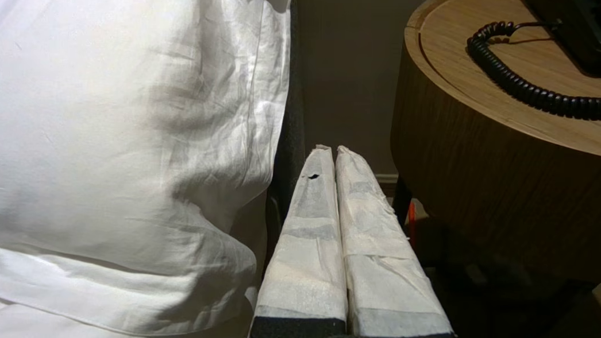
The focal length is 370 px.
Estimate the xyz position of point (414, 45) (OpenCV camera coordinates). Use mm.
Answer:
(130, -140, 426)

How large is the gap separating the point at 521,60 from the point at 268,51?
269 mm

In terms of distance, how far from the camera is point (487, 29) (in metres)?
0.41

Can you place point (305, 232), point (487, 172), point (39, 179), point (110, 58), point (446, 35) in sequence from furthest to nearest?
point (446, 35) > point (487, 172) > point (110, 58) > point (39, 179) > point (305, 232)

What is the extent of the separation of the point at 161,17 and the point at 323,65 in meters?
0.52

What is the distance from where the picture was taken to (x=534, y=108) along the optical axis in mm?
333

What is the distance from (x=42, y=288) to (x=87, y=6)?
221 millimetres

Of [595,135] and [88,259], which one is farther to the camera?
[595,135]

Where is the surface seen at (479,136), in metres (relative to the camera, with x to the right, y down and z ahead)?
(0.162, -0.029, 0.336)

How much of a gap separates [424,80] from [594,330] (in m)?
0.76

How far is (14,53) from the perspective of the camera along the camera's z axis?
0.902ft

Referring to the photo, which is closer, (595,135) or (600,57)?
(595,135)

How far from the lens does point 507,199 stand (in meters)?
0.35

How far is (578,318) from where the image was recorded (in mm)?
776

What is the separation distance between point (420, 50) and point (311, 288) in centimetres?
40.5

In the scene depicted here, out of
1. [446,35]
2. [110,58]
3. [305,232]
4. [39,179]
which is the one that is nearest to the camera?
[305,232]

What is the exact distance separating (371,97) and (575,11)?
1.574ft

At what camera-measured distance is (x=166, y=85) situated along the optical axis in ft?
0.93

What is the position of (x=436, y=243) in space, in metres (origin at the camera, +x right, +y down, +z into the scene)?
(0.332, 0.181, 0.904)

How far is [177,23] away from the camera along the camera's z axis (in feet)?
1.03

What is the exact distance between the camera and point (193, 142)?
29.4cm

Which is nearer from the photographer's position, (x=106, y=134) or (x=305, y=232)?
(x=305, y=232)

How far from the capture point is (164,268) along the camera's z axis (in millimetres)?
250
